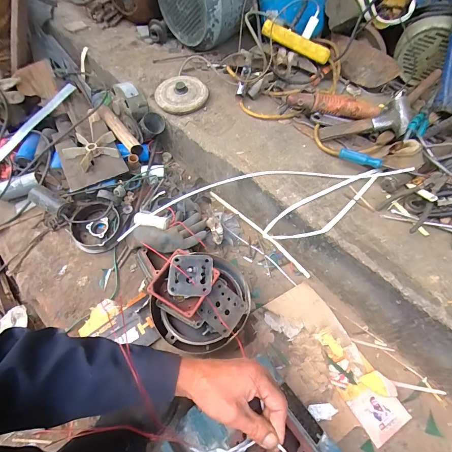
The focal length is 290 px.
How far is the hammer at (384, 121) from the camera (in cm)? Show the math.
Edges: (321, 140), (409, 103)
Real span across the view: about 21.9 cm
Apparent span = sqrt((409 - 321)^2 + (140 - 103)^2) = 95 px
Depth = focal length * real span / apparent span = 290 * 21.9 / 95 = 66.9 cm
